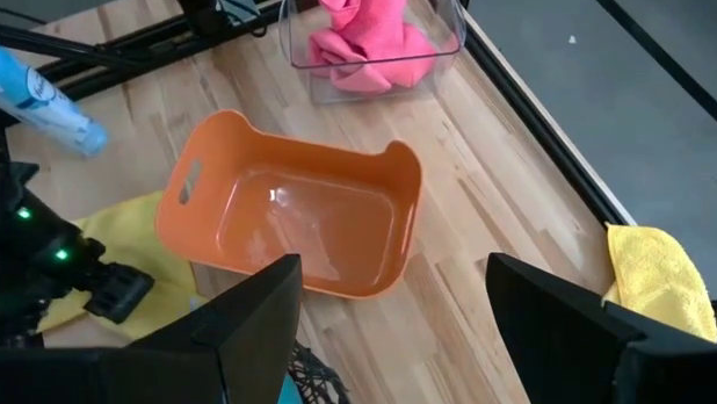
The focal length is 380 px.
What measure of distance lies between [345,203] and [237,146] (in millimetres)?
165

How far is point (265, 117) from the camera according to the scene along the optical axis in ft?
1.970

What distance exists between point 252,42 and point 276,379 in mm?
679

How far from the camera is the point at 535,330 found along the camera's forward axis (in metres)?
0.081

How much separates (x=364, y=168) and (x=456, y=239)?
0.158m

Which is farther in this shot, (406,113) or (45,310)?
(406,113)

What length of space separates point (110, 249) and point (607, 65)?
2.021 metres

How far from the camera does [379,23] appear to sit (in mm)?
539

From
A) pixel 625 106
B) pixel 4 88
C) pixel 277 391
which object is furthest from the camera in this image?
pixel 625 106

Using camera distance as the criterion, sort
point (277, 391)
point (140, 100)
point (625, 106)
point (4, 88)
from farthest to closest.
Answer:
point (625, 106) > point (140, 100) > point (4, 88) > point (277, 391)

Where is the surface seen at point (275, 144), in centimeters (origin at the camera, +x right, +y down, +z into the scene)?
(-11.1, -7.7, 50.7)

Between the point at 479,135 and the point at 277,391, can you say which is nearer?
the point at 277,391

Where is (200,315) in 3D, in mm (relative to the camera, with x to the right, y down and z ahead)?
(-29, 21, 69)

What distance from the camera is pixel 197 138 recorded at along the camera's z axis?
455mm

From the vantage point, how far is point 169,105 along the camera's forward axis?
24.27 inches

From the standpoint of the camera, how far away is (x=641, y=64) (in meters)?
1.692

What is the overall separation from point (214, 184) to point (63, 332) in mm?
274

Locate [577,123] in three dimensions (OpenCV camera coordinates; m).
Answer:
(0.938, -0.336, 1.591)

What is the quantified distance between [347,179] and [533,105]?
1.011 feet

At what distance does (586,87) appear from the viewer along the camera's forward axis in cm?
165.8

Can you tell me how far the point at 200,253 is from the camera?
1.546ft

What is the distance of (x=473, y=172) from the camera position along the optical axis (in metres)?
0.550

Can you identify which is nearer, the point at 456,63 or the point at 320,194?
the point at 320,194
